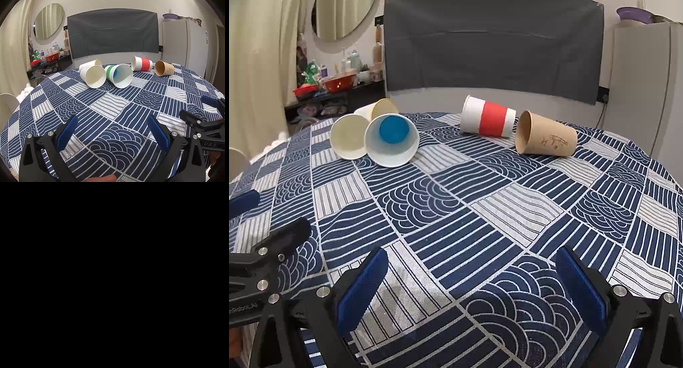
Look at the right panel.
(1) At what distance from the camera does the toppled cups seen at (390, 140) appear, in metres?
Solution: 0.323
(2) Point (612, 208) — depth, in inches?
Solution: 7.6
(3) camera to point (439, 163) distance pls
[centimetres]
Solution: 28.2
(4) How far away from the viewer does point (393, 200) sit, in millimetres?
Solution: 216
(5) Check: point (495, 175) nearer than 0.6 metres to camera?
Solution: Yes.
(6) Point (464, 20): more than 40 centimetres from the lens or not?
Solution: Yes.
